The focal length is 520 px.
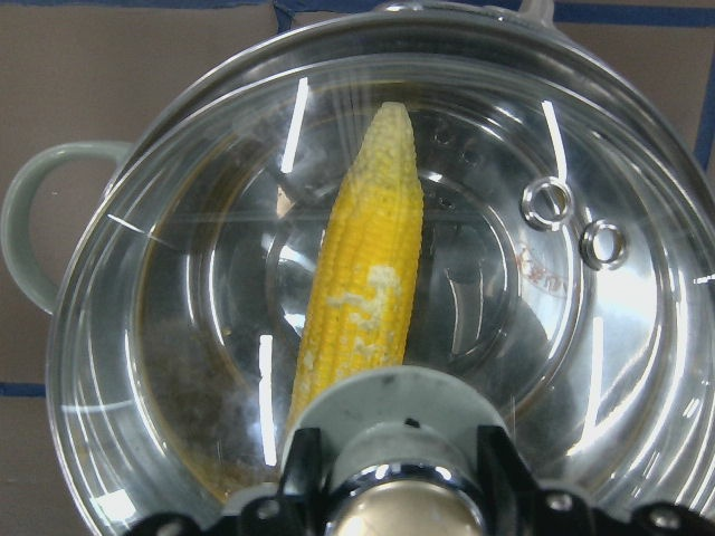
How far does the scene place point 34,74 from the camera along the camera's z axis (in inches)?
11.44

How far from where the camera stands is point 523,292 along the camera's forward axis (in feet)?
0.906

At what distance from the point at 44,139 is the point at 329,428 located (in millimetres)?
262

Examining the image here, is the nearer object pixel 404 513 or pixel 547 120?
pixel 404 513

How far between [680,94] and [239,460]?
0.303 metres

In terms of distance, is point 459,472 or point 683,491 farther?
point 683,491

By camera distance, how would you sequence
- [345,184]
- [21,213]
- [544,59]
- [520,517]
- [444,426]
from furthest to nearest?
[345,184] → [21,213] → [544,59] → [444,426] → [520,517]

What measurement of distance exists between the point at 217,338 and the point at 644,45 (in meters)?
0.274

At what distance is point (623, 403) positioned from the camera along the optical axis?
217mm

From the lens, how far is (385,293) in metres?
0.225

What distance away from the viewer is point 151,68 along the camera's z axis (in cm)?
28.9

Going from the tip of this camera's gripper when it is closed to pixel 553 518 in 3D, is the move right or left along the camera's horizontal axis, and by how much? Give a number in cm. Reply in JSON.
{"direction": "right", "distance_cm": 2.7}

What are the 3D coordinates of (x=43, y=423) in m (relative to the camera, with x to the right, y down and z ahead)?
(-0.214, 0.105, 0.349)

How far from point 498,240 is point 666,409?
0.357ft

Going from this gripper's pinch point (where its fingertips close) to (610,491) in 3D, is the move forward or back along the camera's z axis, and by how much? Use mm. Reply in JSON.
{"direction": "forward", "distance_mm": 50}

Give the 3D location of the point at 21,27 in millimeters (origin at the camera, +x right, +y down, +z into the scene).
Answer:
(-187, -133, 284)

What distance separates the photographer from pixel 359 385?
147 mm

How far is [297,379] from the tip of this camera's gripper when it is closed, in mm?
96

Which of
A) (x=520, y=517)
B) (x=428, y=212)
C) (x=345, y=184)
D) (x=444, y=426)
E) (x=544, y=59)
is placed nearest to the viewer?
(x=520, y=517)

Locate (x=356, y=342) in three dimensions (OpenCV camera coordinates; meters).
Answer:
(-0.001, 0.032, 0.226)

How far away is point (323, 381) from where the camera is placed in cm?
23.2

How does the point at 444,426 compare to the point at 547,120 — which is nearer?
the point at 444,426

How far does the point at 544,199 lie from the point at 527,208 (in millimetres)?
12

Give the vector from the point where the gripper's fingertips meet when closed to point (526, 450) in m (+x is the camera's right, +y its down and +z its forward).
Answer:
(0.071, 0.033, 0.099)

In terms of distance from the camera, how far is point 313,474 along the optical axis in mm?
130

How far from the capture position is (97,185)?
12.07 inches

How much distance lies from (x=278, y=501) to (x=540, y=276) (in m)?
0.196
